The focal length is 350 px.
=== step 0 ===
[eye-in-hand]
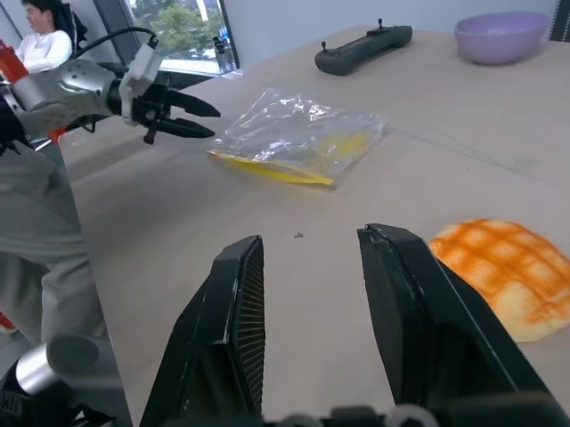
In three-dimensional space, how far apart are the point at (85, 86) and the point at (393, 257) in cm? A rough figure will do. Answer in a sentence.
A string stretched from the point at (85, 86) to the point at (393, 257) would measure 47 centimetres.
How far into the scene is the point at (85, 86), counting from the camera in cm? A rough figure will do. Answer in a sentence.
The point at (85, 86) sits 43 centimetres from the camera.
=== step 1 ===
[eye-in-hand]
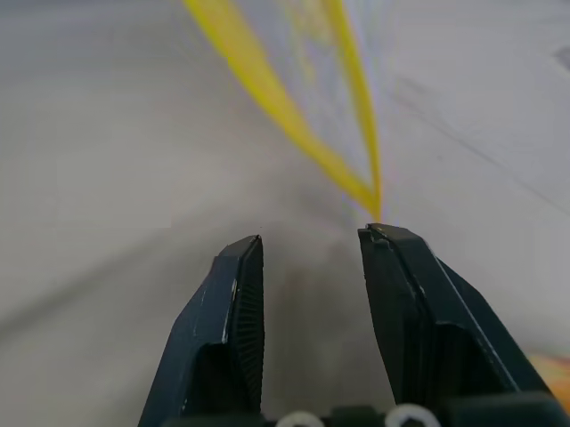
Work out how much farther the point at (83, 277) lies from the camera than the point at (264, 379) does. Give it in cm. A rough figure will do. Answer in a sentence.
The range offset of the point at (83, 277) beyond the point at (264, 379) is 2 centimetres.
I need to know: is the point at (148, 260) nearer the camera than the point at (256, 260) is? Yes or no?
No
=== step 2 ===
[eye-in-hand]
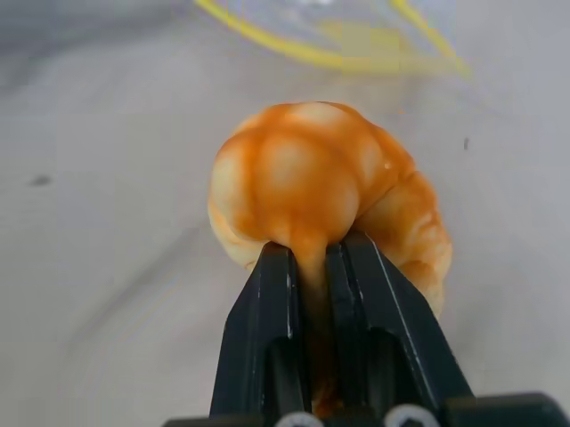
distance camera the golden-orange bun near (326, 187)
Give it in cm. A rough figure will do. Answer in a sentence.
The camera is separated from the golden-orange bun near (326, 187) by 8 centimetres.
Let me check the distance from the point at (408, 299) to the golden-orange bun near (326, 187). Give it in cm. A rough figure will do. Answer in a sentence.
A string stretched from the point at (408, 299) to the golden-orange bun near (326, 187) would measure 3 centimetres.
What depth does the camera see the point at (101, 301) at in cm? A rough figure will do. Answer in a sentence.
The camera is separated from the point at (101, 301) by 15 centimetres.
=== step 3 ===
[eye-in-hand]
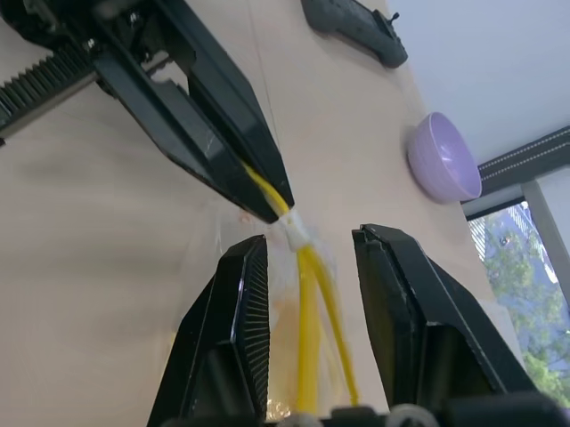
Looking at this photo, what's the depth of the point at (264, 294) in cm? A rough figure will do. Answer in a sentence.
The point at (264, 294) appears at a camera distance of 8 centimetres.
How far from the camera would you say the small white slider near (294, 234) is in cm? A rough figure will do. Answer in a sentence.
The camera is separated from the small white slider near (294, 234) by 12 centimetres.
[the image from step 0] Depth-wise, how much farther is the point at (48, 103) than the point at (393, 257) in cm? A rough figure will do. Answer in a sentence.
With the point at (393, 257) set to zero depth, the point at (48, 103) sits at 34 centimetres.
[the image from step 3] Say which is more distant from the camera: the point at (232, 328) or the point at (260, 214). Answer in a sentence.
When the point at (232, 328) and the point at (260, 214) are compared by camera distance, the farther is the point at (260, 214).
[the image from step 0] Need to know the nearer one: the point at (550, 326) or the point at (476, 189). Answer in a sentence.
Between the point at (550, 326) and the point at (476, 189), the one that comes first in depth is the point at (550, 326).
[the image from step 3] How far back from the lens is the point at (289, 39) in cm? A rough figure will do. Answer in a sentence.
Relative to the camera, the point at (289, 39) sits at a depth of 40 centimetres.
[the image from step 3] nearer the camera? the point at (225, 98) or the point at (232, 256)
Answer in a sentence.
Out of the point at (225, 98) and the point at (232, 256), closest to the camera is the point at (232, 256).
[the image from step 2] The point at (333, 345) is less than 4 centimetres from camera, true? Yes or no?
No
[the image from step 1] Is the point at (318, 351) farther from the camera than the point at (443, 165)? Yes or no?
No
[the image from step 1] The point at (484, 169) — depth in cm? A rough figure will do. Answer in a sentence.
Along the camera's viewing axis, the point at (484, 169) is 17 centimetres out.
